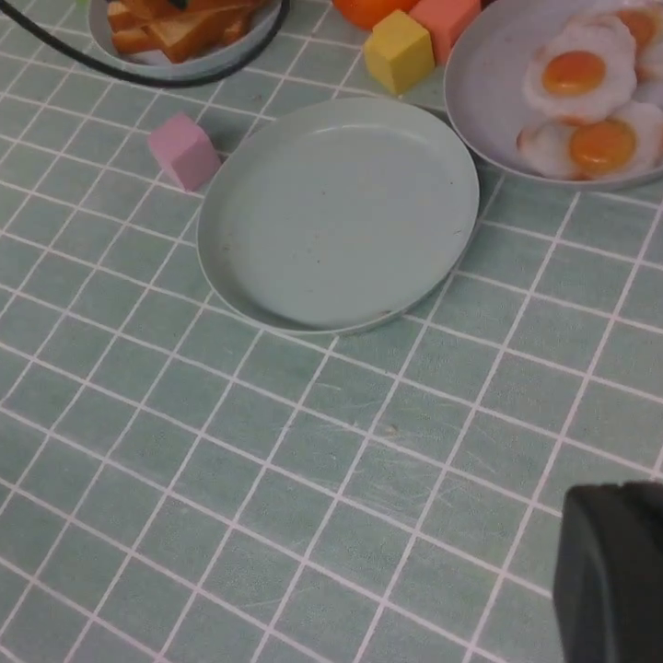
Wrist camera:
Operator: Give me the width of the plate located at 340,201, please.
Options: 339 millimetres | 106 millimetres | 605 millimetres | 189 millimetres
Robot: 189 millimetres
